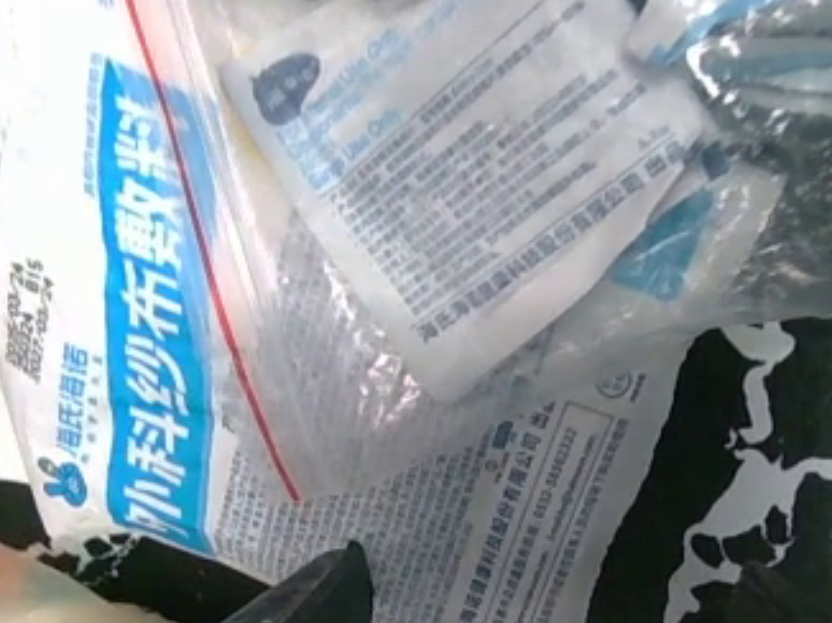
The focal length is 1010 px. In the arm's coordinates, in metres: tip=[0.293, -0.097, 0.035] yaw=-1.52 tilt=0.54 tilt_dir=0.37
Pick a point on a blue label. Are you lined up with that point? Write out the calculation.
Blue label: pixel (151, 292)
Going straight down, the gripper lands at: (559, 544)
Gap right in the picture ≈ -0.054 m
Gap up in the picture ≈ 0.042 m
Picture right, in the arm's axes = (cos(yaw), sin(yaw)) = (cos(-1.52), sin(-1.52)) = (0.051, -0.999)
Picture up, in the arm's axes = (-sin(yaw), cos(yaw)) = (0.999, 0.051)
Move = gap right * picture right + gap up * picture up = -0.054 * (0.051, -0.999) + 0.042 * (0.999, 0.051) = (0.039, 0.056) m
Goal = tip + move = (0.293, -0.097) + (0.039, 0.056) = (0.332, -0.041) m
Distance to move = sqrt(0.039^2 + 0.056^2) = 0.068 m
Lined up (within 0.02 m)? 0.068 >= 0.02, so no
